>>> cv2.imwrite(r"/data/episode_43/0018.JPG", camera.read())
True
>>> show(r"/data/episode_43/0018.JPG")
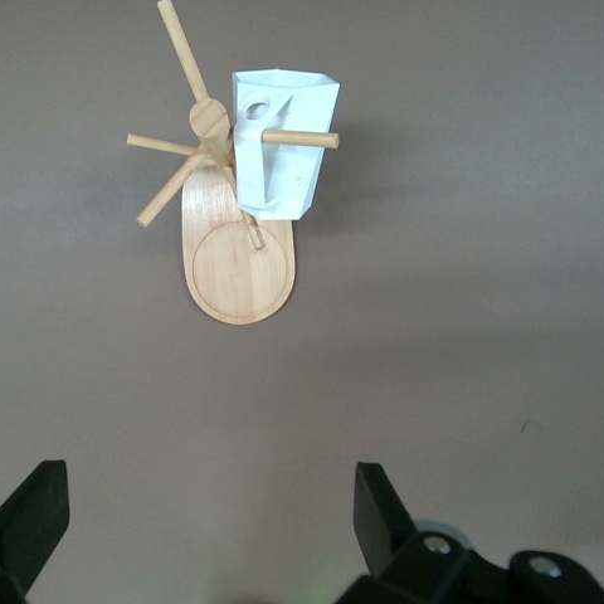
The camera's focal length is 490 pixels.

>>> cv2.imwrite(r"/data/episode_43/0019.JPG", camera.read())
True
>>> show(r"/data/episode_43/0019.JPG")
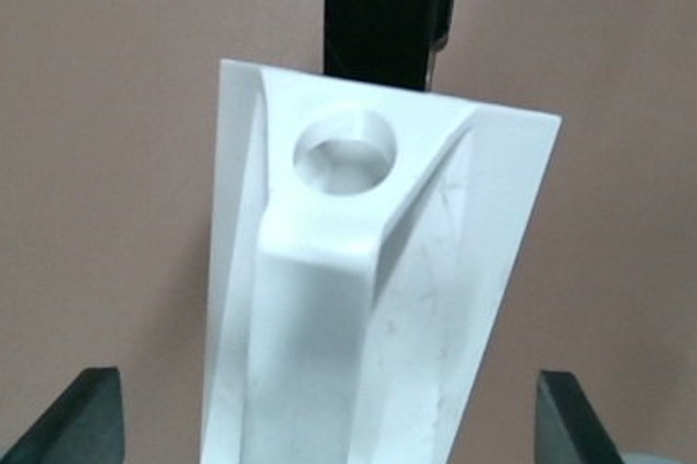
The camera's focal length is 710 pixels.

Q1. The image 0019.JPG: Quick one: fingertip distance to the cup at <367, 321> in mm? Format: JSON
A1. {"result_mm": 23}

